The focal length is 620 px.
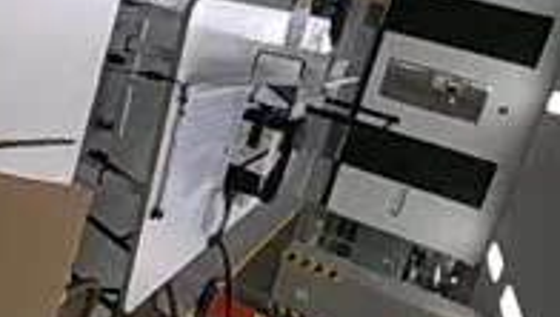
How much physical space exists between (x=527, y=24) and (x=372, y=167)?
2.85 meters

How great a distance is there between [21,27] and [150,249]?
77.3cm

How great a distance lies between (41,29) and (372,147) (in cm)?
942.1

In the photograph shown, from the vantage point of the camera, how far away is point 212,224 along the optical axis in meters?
1.48

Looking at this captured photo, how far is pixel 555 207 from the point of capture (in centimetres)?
717.9

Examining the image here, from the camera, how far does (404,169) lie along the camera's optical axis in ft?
31.77

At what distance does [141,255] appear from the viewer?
1.10 meters

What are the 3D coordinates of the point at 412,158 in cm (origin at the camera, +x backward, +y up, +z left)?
(-964.7, 0.5, -190.2)

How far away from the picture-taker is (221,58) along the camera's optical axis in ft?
3.85

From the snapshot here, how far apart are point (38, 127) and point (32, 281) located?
0.26 metres

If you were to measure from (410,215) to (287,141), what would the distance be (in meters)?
8.58

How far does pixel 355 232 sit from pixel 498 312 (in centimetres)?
238.5

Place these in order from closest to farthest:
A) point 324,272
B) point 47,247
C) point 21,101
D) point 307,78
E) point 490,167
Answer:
point 47,247 < point 21,101 < point 307,78 < point 324,272 < point 490,167

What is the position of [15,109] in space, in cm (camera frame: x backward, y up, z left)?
(-43.1, 3.6, 19.5)

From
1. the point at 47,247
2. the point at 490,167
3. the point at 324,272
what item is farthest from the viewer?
the point at 490,167

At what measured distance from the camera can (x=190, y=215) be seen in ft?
4.21

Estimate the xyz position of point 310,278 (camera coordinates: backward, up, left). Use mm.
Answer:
(-8100, -1527, -345)

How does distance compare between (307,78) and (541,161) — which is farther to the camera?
(541,161)

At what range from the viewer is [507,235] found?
8.86 m

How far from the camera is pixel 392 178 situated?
9.74 metres

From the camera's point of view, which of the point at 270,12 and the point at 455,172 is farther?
the point at 455,172

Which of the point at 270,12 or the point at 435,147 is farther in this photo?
the point at 435,147

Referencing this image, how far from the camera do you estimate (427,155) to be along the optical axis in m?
9.62
